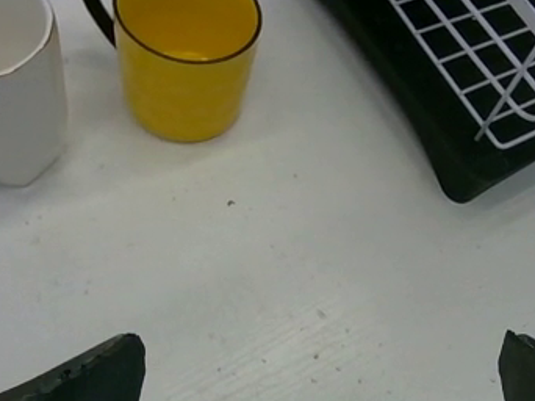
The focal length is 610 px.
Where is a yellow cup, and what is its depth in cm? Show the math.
Position in the image: (185, 25)
Endpoints: (121, 62), (256, 3)
Span in the image = √((256 − 121)² + (62 − 3)²) = 147 px
Real span ≈ 9.2 cm
Distance = focal length × real span ÷ span in the image = 610 × 9.2 ÷ 147 = 38.2 cm
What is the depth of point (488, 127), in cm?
44.8
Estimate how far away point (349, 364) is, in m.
0.391
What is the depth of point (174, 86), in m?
0.369
